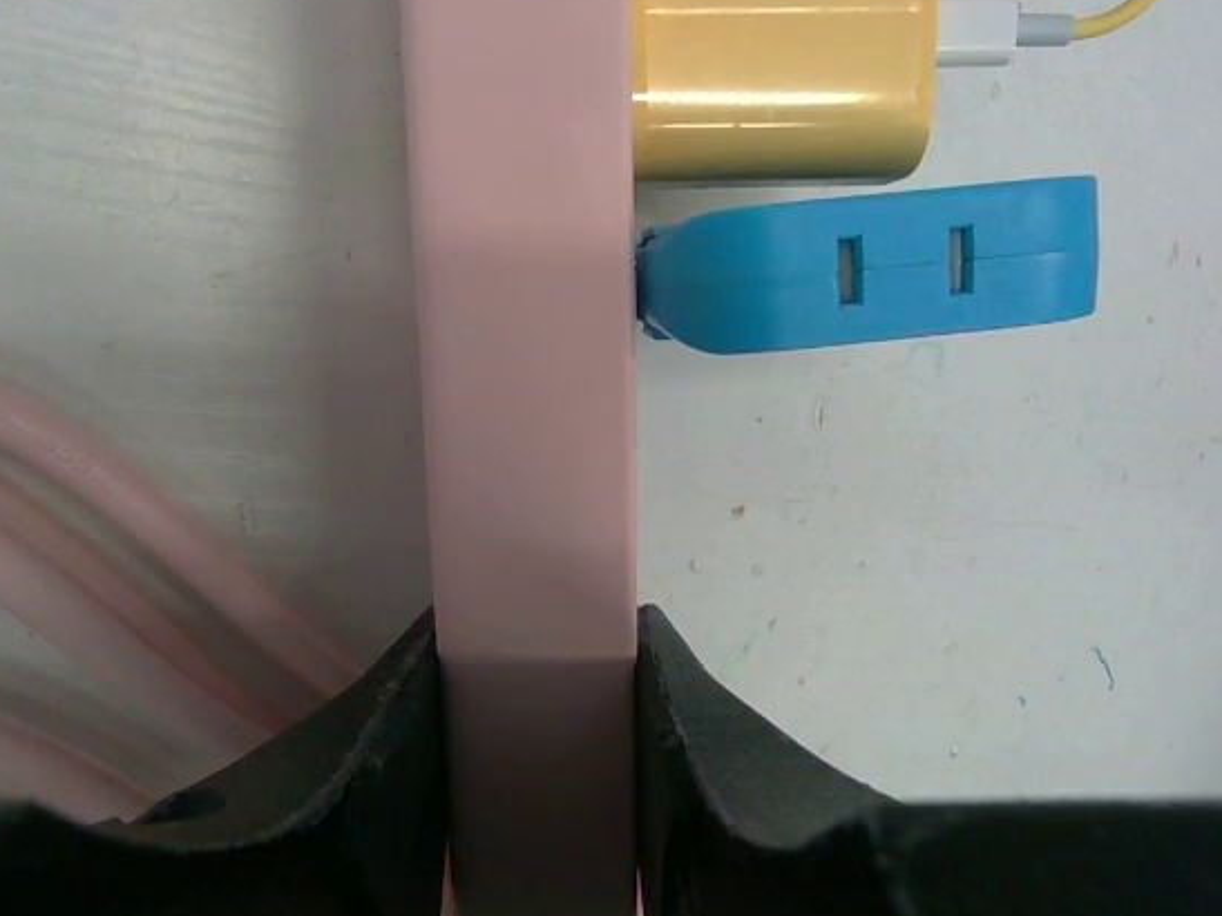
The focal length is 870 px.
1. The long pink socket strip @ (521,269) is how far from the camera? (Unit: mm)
104mm.
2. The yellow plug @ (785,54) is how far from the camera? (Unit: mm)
112mm.
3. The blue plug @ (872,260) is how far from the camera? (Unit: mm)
95mm.
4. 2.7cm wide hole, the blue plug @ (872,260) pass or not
Yes.
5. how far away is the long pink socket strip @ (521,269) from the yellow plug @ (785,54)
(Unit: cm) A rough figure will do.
5cm.
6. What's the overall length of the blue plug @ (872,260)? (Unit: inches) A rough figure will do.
2in.
